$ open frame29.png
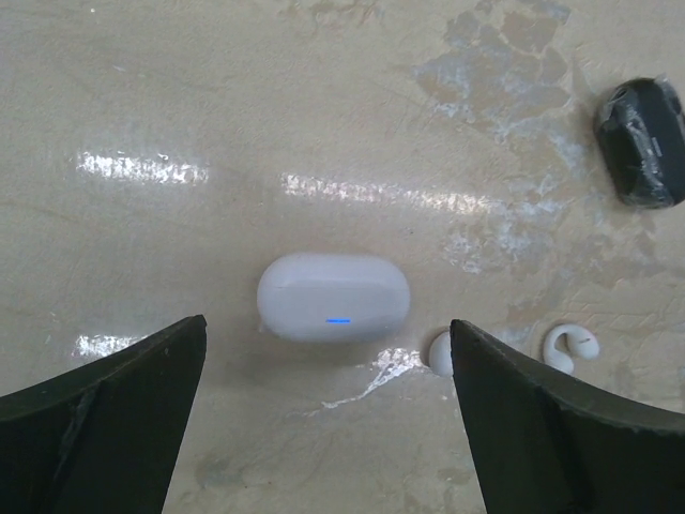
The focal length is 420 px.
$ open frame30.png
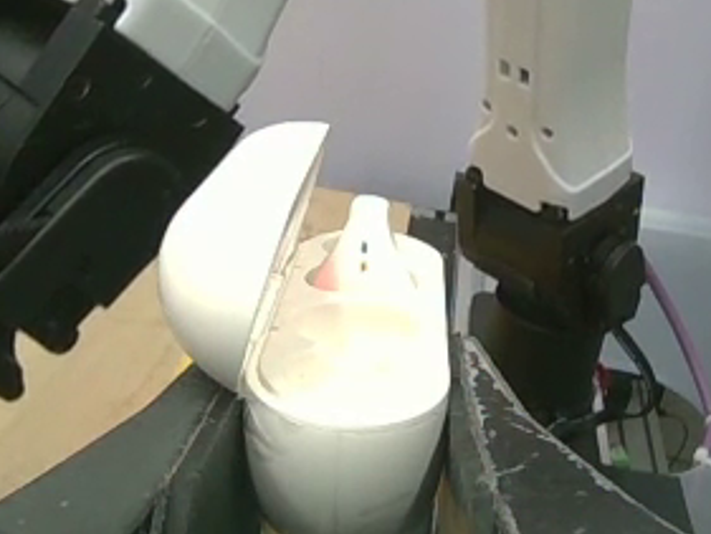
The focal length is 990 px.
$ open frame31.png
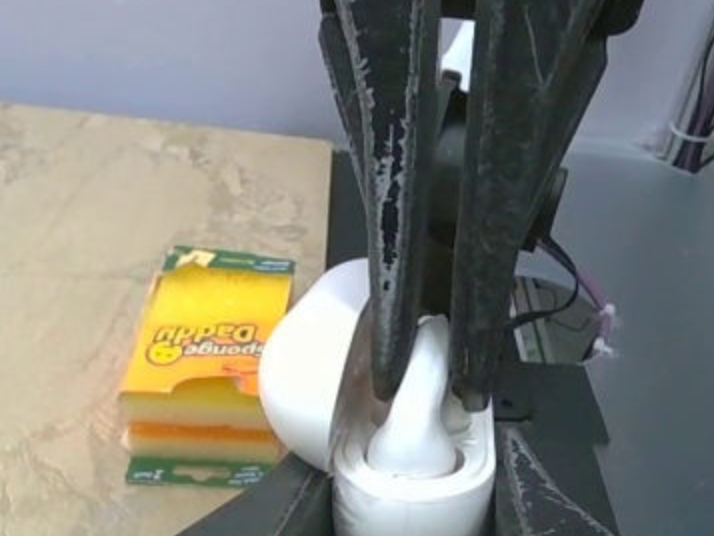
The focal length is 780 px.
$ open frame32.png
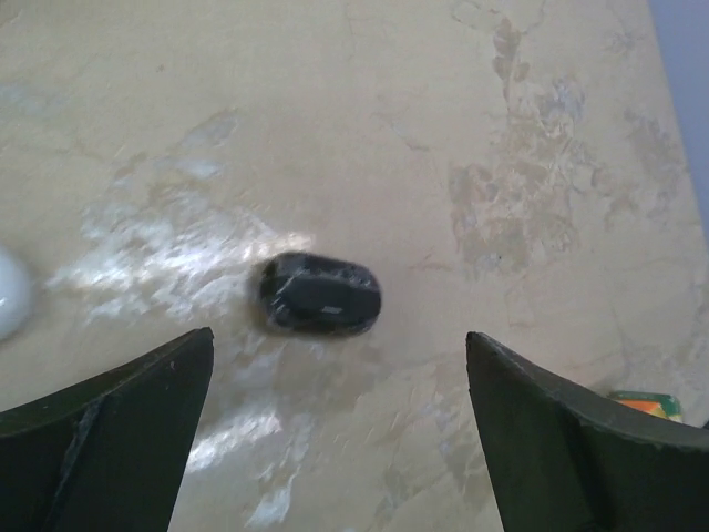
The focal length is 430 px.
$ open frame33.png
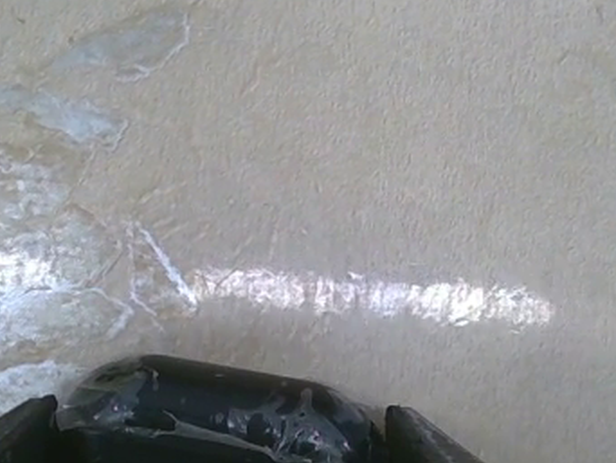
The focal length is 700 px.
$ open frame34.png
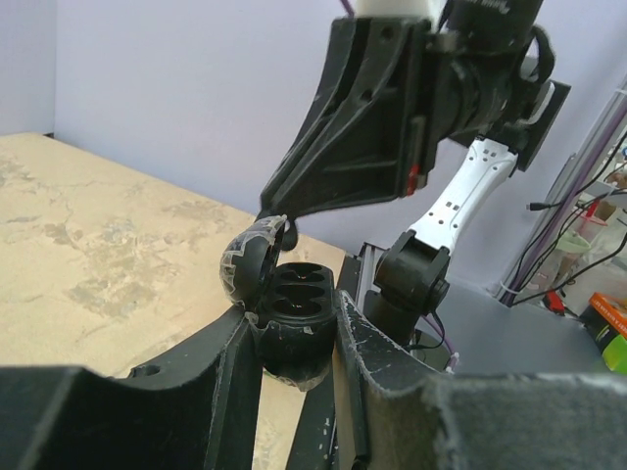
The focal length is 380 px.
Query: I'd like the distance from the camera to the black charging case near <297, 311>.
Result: Close to 12.0 centimetres.
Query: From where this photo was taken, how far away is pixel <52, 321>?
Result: Close to 38.8 centimetres.
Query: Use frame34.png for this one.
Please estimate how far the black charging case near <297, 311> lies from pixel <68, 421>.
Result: approx 8.9 centimetres
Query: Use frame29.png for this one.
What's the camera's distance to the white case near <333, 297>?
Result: About 17.5 centimetres.
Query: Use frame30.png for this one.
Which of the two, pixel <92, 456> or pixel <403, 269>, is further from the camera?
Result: Pixel <403, 269> is more distant.
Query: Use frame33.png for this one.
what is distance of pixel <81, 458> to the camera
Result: 12.0 centimetres from the camera.
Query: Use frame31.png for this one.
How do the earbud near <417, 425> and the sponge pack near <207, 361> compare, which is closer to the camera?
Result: It looks like the earbud is nearer.
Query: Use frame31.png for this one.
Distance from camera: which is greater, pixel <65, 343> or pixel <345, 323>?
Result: Pixel <65, 343>, I'd say.
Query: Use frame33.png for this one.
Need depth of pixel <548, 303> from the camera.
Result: 16.2 centimetres or so.
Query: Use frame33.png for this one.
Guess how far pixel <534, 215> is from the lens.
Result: Estimated at 16.5 centimetres.
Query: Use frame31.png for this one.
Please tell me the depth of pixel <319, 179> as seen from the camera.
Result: 64.2 centimetres from the camera.
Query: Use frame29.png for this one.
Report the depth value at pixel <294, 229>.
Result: Its depth is about 19.4 centimetres.
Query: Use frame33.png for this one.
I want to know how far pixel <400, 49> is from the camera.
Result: The camera is 16.8 centimetres from pixel <400, 49>.
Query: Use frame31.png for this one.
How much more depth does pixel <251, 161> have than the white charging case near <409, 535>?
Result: Depth difference is 55.1 centimetres.
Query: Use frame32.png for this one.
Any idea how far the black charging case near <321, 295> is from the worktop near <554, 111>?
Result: Looks like 29.0 centimetres.
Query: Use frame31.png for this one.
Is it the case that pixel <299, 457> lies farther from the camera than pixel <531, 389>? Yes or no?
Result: No
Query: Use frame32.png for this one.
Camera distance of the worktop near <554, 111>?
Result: 37.2 centimetres from the camera.
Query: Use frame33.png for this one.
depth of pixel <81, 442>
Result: I'd say 12.1 centimetres.
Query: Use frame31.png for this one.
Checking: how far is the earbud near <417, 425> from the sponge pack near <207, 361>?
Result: Somewhere around 28.9 centimetres.
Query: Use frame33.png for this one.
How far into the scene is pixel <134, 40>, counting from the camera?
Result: Close to 16.1 centimetres.
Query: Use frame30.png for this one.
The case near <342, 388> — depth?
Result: The depth is 11.0 centimetres.
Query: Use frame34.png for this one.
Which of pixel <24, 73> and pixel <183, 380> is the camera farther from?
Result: Pixel <24, 73>, by depth.
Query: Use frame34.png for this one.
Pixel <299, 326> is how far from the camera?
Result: Maybe 10.6 centimetres.
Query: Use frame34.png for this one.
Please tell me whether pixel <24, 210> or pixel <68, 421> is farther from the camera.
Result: Pixel <24, 210>, by depth.
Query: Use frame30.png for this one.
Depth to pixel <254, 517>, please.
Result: Approximately 12.5 centimetres.
